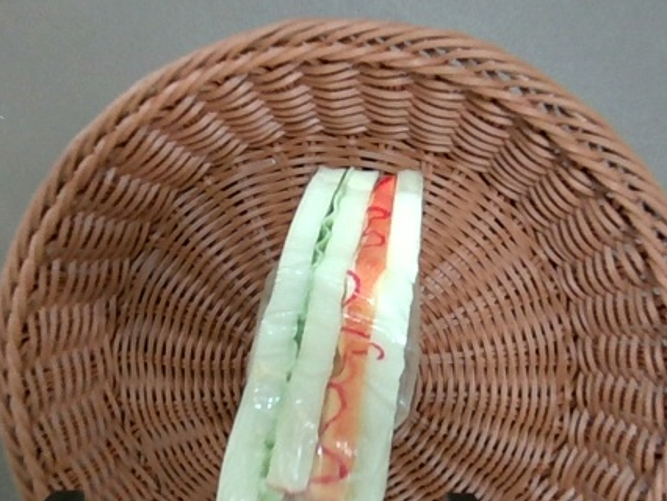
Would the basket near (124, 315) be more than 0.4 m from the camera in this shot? nope
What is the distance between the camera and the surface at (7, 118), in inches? 11.6 in
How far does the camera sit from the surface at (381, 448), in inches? 7.1 in
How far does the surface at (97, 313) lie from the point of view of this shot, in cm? 28.0 cm
